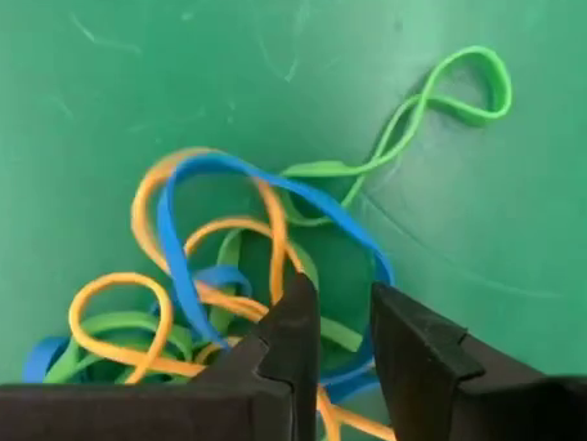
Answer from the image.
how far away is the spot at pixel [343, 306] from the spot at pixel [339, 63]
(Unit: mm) around 69 mm
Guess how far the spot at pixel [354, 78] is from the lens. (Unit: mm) around 118 mm
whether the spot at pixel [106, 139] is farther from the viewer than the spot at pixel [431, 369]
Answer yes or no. yes
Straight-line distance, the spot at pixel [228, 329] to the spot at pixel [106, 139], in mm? around 65 mm
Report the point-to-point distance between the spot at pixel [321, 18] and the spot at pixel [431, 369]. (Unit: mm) around 96 mm
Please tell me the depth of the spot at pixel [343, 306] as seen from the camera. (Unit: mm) around 123 mm
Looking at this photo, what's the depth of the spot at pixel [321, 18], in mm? around 118 mm
